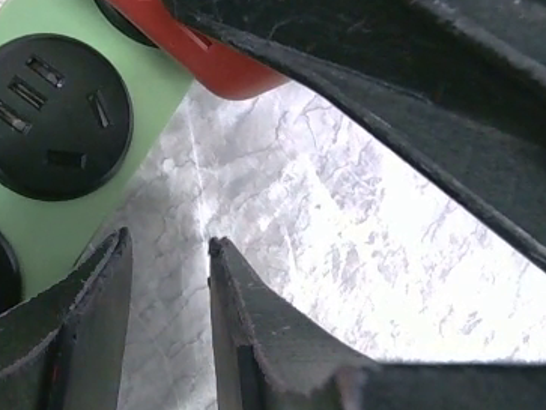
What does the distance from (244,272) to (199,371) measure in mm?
71

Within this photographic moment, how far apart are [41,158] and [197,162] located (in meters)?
0.06

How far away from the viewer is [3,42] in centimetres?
11.7

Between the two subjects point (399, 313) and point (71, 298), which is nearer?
point (71, 298)

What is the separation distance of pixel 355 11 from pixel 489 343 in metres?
0.20

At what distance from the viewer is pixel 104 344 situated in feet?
0.35

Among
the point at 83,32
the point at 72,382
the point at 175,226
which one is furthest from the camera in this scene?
the point at 175,226

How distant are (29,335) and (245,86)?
0.219ft

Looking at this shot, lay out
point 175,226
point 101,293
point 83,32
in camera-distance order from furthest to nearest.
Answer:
point 175,226 → point 83,32 → point 101,293

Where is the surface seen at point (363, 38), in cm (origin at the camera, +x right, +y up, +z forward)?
(1.2, 2.2, 7.9)

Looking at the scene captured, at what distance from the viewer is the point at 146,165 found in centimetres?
16.7

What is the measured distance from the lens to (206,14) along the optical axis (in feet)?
0.29

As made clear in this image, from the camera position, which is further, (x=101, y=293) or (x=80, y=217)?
(x=80, y=217)

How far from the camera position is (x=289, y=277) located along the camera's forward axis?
0.19 metres

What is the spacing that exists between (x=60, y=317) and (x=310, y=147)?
0.13 m

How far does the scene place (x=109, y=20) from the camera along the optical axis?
0.13 meters

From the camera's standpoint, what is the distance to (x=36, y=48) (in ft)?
0.39

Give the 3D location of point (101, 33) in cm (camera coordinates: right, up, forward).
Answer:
(-3.9, 3.9, 12.9)

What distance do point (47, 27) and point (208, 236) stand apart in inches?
3.13

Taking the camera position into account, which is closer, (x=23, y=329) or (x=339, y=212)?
(x=23, y=329)

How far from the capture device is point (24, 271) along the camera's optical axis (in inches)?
4.70

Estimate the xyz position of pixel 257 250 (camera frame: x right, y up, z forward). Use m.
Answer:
(-0.005, -0.014, 0.188)

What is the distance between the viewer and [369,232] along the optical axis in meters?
0.21
